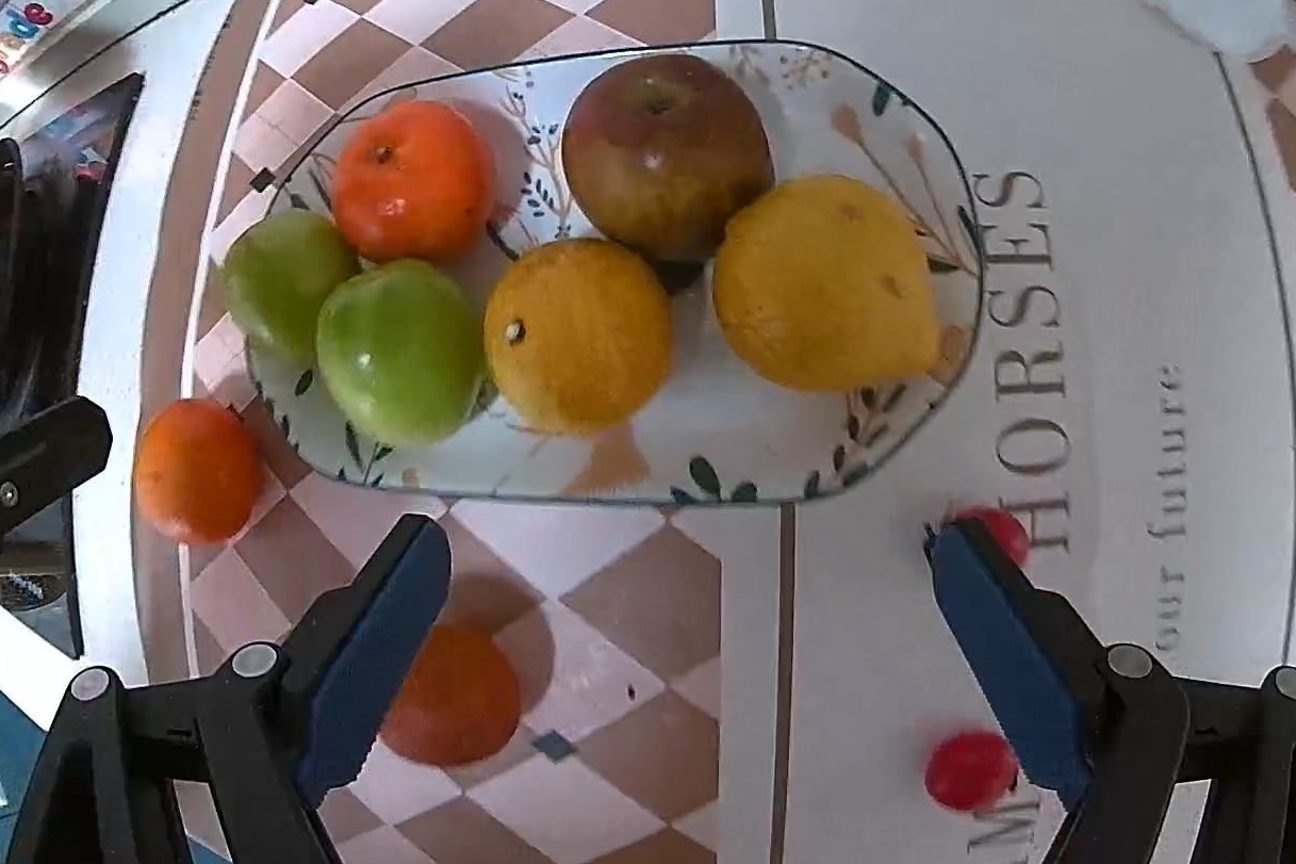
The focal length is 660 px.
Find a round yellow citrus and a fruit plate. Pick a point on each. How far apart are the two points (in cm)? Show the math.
Round yellow citrus: at (577, 318), depth ≈ 17.1 cm
Fruit plate: at (720, 434), depth ≈ 20.8 cm
Offset in the image plane ≈ 5.3 cm
Depth offset = 20.8 − 17.1 = 3.7 cm
Distance = √(offset in the image plane² + depth offset²) = √(5.3² + 3.7²) = 6.5 cm
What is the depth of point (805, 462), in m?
0.19
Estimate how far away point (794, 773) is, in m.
0.20
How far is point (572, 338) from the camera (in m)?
0.17
